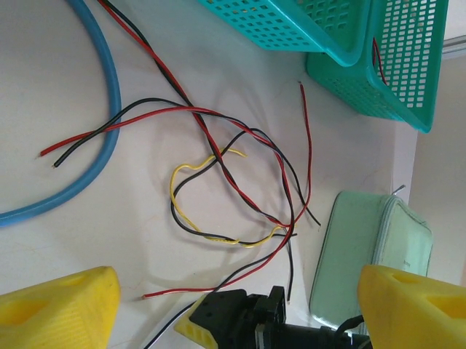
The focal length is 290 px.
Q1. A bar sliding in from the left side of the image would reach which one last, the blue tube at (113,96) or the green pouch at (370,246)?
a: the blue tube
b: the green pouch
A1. b

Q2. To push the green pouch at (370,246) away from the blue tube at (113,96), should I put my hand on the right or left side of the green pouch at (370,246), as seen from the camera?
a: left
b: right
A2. a

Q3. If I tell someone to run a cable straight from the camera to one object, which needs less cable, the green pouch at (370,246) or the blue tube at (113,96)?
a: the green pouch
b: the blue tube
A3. b

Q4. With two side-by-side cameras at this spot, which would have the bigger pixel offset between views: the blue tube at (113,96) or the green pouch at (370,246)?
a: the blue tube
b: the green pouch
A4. a

